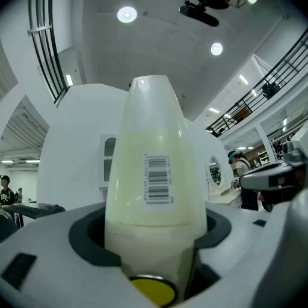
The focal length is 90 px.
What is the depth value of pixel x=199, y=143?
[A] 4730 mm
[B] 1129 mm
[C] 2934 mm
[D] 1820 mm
D
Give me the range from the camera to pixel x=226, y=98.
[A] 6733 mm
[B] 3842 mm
B
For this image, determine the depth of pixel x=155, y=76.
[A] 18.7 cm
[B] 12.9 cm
B
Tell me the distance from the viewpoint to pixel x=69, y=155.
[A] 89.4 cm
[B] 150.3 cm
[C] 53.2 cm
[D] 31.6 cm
A
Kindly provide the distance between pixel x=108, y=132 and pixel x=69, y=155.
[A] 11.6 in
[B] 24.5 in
B
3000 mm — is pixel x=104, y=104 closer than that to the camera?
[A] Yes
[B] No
A
